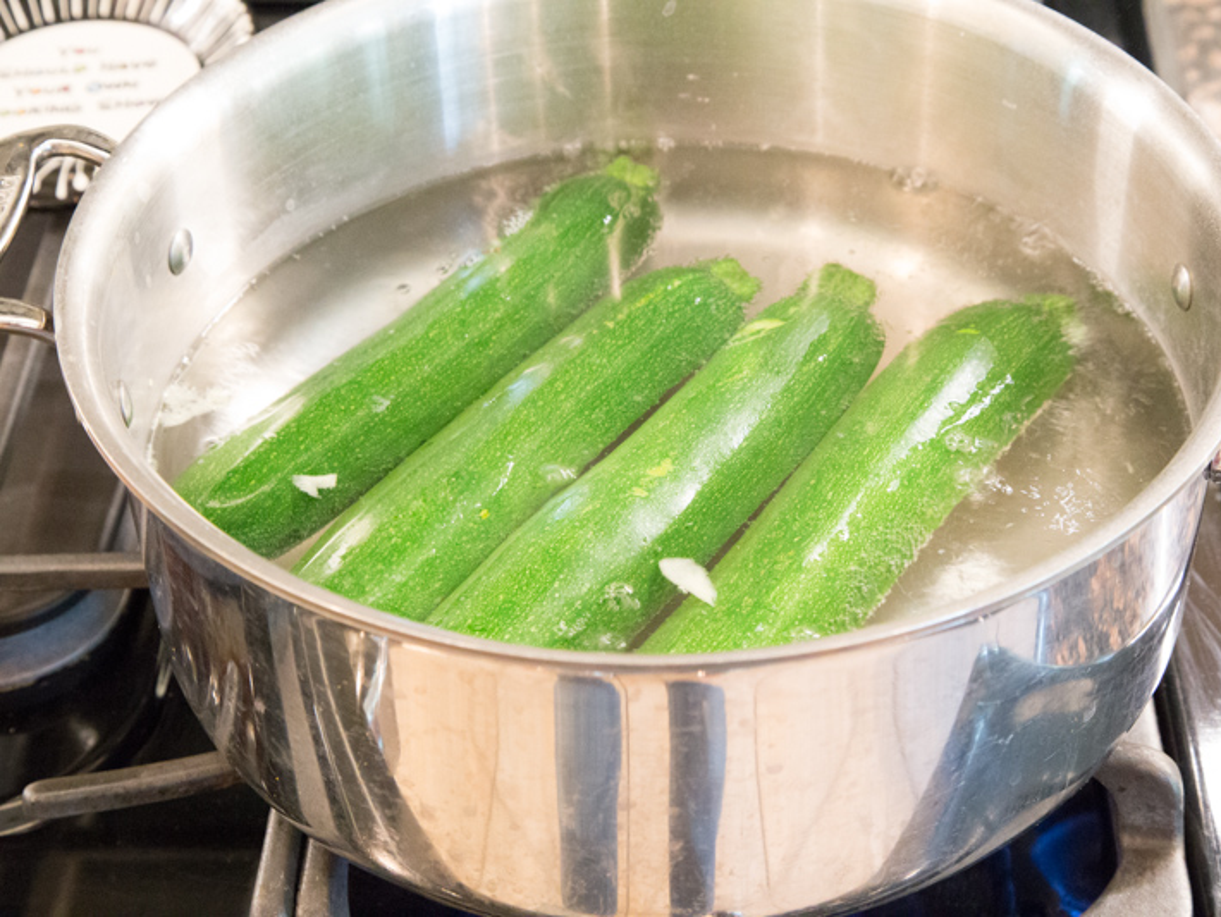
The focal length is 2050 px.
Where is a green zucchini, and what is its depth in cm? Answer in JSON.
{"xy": [423, 363], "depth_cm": 56.7}
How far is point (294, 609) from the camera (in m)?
0.421
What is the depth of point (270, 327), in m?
0.604
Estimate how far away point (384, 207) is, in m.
0.631
